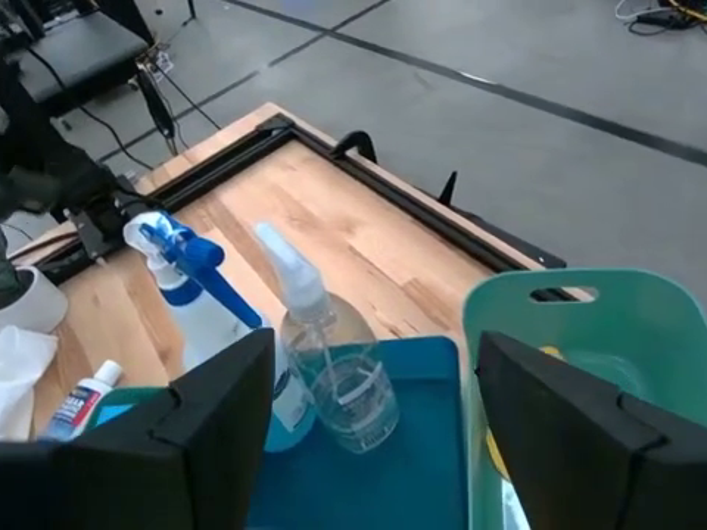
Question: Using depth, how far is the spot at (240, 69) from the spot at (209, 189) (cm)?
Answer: Approximately 283.2 centimeters.

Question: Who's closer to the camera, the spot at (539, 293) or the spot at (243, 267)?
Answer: The spot at (539, 293).

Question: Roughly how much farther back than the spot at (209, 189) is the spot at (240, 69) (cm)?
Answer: Approximately 248.8 centimeters.

